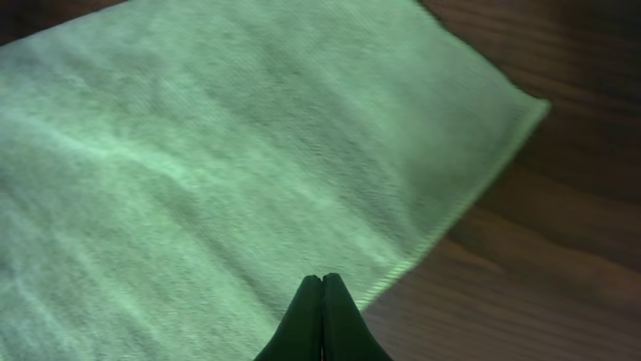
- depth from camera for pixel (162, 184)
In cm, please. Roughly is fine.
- 17 centimetres, roughly.
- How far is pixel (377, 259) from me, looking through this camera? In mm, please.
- Depth: 155 millimetres.
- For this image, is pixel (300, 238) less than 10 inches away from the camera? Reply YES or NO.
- YES
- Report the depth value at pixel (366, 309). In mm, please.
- Maybe 158 millimetres.
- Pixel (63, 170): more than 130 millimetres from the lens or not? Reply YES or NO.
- YES
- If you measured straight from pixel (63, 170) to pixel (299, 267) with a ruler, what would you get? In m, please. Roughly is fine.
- ~0.15 metres
